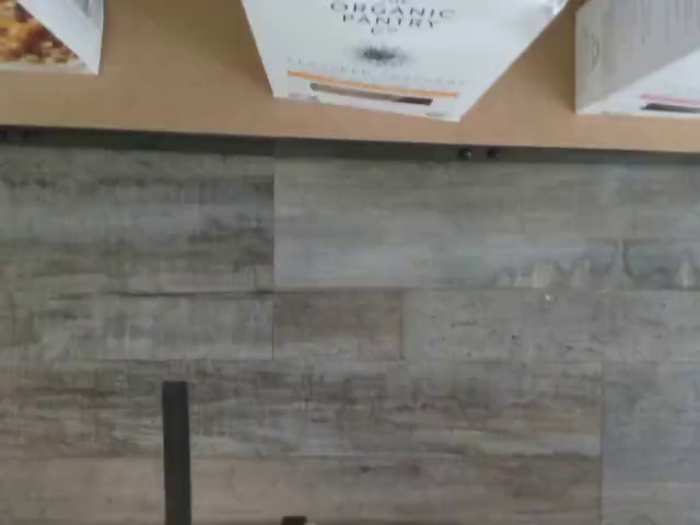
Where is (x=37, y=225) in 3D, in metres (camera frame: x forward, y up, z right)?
(0.483, 0.035, -0.234)

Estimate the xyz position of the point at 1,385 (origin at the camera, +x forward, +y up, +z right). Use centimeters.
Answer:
(48.3, -8.1, -26.0)

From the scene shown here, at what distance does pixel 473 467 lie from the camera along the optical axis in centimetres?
49.8

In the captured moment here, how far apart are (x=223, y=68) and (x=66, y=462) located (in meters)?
0.304

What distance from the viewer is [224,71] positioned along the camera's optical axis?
414 millimetres

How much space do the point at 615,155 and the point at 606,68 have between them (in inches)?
5.27

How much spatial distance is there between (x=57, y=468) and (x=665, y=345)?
18.16 inches

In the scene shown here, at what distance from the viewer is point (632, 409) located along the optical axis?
19.73 inches

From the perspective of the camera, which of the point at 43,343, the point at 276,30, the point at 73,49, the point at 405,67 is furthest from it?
the point at 43,343

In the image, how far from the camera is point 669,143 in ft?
1.408

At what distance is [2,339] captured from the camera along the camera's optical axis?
48.3 cm

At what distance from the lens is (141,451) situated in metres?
0.488

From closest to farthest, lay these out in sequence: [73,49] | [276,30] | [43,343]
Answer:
[276,30] → [73,49] → [43,343]

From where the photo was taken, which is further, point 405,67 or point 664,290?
point 664,290

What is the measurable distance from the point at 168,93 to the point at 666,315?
38.9cm

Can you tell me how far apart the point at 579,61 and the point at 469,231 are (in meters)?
0.140

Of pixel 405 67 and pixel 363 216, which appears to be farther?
pixel 363 216

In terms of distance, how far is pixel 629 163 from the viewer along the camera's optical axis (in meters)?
0.500

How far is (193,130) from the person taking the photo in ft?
1.363

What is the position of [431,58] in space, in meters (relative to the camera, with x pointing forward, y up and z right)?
(0.307, 0.100, 0.033)

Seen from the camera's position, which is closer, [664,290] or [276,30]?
[276,30]

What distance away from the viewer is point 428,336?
0.496 metres

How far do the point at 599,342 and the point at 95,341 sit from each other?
0.375 metres
